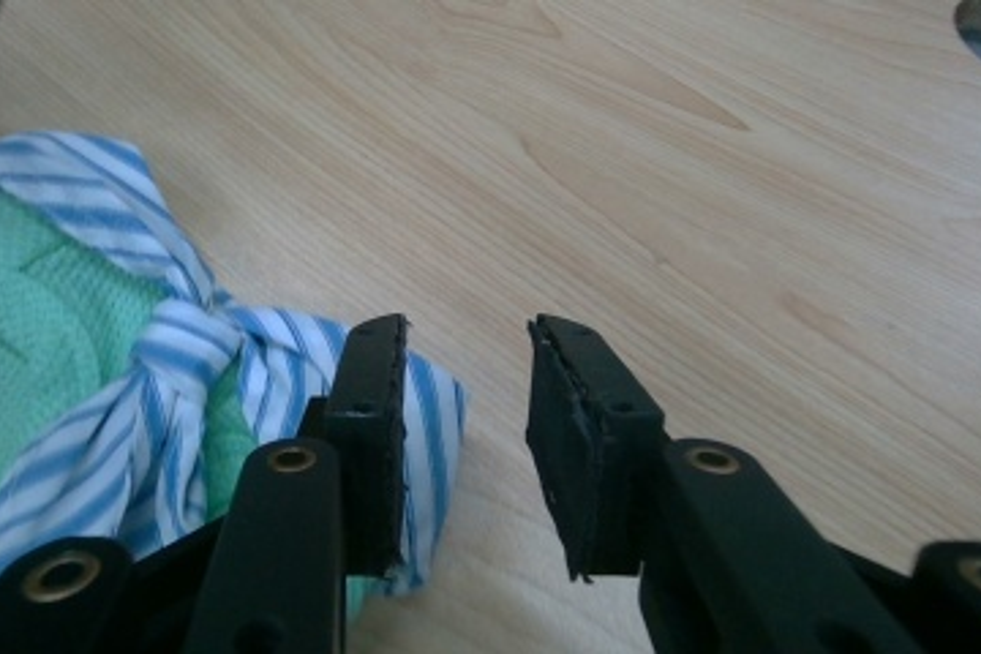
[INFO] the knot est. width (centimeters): 2
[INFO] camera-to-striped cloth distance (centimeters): 11
